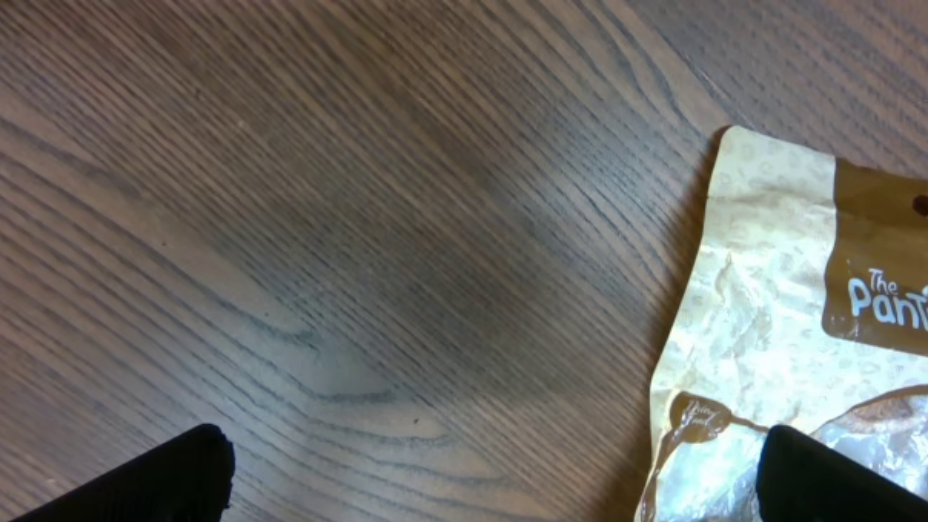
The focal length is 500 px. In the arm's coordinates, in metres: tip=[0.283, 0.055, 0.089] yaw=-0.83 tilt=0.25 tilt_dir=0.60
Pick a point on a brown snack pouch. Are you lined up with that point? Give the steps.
Brown snack pouch: pixel (821, 343)
Where the gripper would land: (477, 310)
Offset right in the picture ≈ 0.137 m
Offset up in the picture ≈ -0.013 m
Picture right, in the arm's axes = (cos(yaw), sin(yaw)) = (cos(-0.83), sin(-0.83)) = (0.675, -0.738)
Picture up, in the arm's axes = (-sin(yaw), cos(yaw)) = (0.738, 0.675)
Move = offset right · picture right + offset up · picture up = 0.137 · (0.675, -0.738) + (-0.013) · (0.738, 0.675) = (0.083, -0.110) m
Goal = tip + move = (0.283, 0.055) + (0.083, -0.110) = (0.366, -0.055) m
Distance to move = √(0.083² + (-0.110)²) = 0.138 m
Lined up (within 0.02 m)? 0.138 ≥ 0.02, so no
